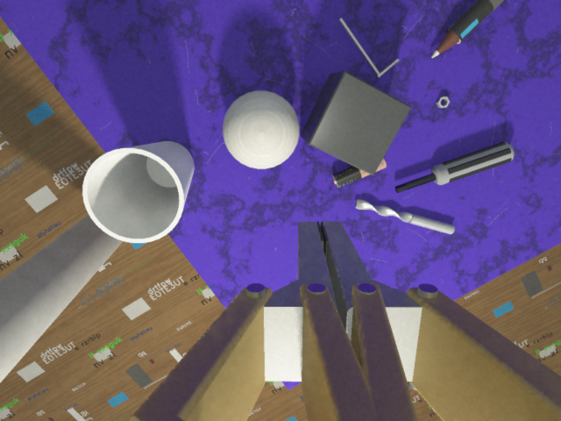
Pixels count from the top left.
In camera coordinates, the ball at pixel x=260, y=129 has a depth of 0.292 metres.
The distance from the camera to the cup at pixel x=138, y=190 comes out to 0.326 metres.
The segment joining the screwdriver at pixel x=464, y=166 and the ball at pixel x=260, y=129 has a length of 0.201 metres.
